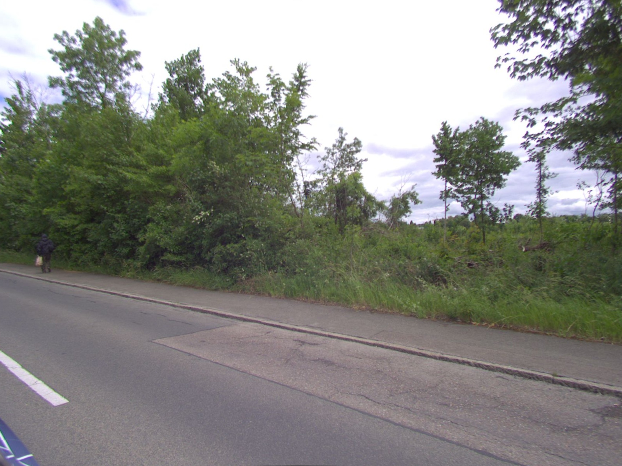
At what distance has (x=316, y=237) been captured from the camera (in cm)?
1035

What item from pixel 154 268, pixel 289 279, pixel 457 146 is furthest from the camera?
pixel 457 146

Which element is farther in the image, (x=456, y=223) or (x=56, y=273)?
(x=456, y=223)

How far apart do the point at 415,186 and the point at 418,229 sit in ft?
13.1

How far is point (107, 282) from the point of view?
13.6 meters

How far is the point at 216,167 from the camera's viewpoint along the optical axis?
11.2 m

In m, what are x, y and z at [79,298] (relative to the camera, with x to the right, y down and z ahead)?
(-6.37, 1.75, 10.52)

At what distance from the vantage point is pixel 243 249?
36.3 feet

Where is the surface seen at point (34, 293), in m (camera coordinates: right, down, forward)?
(-8.45, 1.79, 11.64)

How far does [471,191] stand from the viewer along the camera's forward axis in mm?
24286

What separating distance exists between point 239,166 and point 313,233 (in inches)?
104

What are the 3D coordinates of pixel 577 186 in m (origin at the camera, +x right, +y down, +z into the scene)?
(7.18, -1.21, 10.65)

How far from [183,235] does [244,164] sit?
160 inches

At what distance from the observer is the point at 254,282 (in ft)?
33.4

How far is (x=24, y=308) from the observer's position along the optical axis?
866 cm

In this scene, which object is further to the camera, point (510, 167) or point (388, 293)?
point (510, 167)

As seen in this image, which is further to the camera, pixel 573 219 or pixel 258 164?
pixel 573 219

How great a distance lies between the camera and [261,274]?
10670mm

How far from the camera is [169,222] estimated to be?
1374 cm

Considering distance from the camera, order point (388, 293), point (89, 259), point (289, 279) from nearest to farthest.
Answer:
1. point (388, 293)
2. point (289, 279)
3. point (89, 259)

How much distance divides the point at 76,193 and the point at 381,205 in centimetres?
1544

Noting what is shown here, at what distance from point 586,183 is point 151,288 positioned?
12659mm

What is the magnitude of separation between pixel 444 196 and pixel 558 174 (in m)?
7.83
